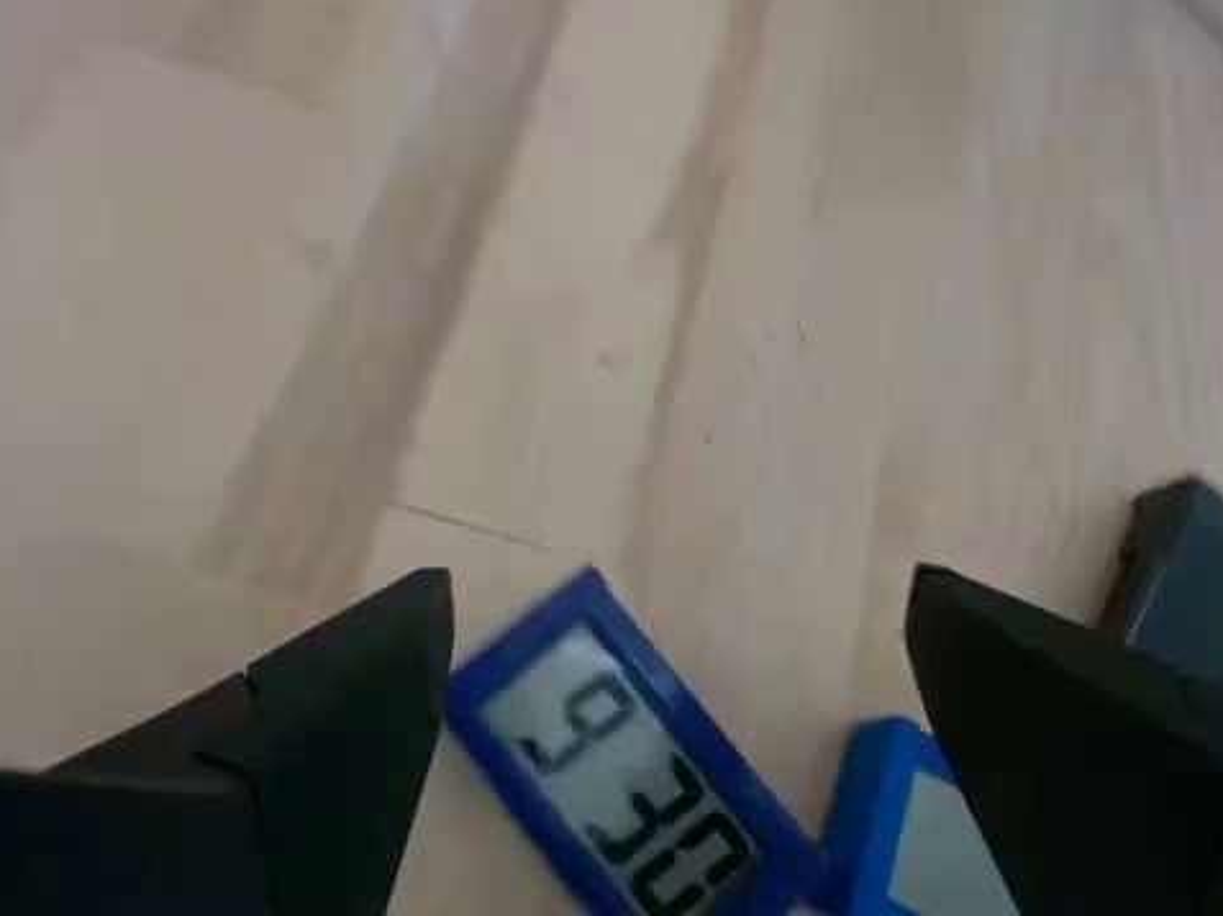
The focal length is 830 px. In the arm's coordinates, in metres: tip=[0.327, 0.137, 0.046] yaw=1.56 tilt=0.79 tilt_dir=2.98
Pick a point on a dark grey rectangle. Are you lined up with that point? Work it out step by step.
Dark grey rectangle: at (1221, 583)
Spot straight below the gripper: (624, 652)
Error right in the picture: about 0.117 m
Error up in the picture: about 0.015 m
Picture right, in the arm's axes = (cos(yaw), sin(yaw)) = (cos(1.56), sin(1.56)) = (0.011, 1.000)
Picture up, in the arm's axes = (-sin(yaw), cos(yaw)) = (-1.000, 0.011)
Move = error right * picture right + error up * picture up = 0.117 * (0.011, 1.000) + 0.015 * (-1.000, 0.011) = (-0.014, 0.117) m
Goal = tip + move = (0.327, 0.137) + (-0.014, 0.117) = (0.313, 0.254) m
Distance to move = sqrt((-0.014)^2 + 0.117^2) = 0.118 m
Lined up (within 0.02 m)? 0.118 >= 0.02, so no
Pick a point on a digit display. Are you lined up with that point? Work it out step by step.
Digit display: at (593, 760)
Spot straight below the gripper: (624, 652)
Error right in the picture: about -0.006 m
Error up in the picture: about -0.018 m
Picture right, in the arm's axes = (cos(yaw), sin(yaw)) = (cos(1.56), sin(1.56)) = (0.011, 1.000)
Picture up, in the arm's axes = (-sin(yaw), cos(yaw)) = (-1.000, 0.011)
Move = error right * picture right + error up * picture up = -0.006 * (0.011, 1.000) + (-0.018) * (-1.000, 0.011) = (0.018, -0.006) m
Goal = tip + move = (0.327, 0.137) + (0.018, -0.006) = (0.345, 0.131) m
Distance to move = sqrt(0.018^2 + (-0.006)^2) = 0.019 m
Lined up (within 0.02 m)? 0.019 < 0.02, so yes
